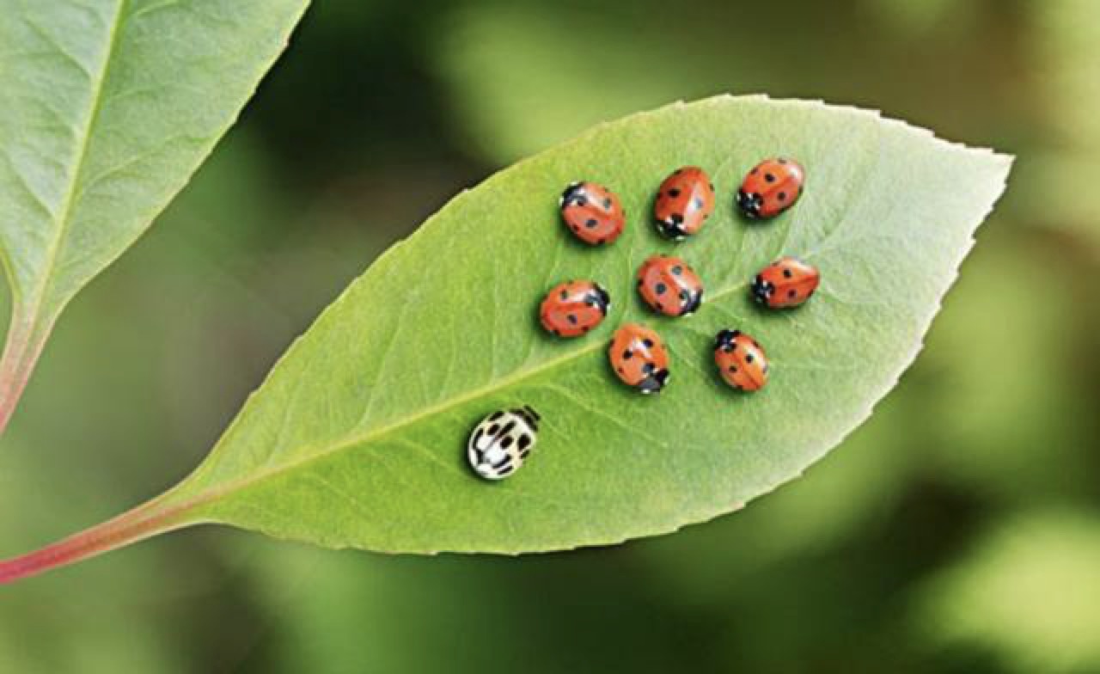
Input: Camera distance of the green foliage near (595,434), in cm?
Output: Approximately 20.0 cm.
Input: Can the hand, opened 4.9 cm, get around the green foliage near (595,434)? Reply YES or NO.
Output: YES.
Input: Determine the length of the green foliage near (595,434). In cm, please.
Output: Approximately 8.2 cm.
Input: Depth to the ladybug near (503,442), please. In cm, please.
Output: Approximately 20.3 cm.
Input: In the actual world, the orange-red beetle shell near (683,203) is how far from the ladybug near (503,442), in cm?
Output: Approximately 2.8 cm.
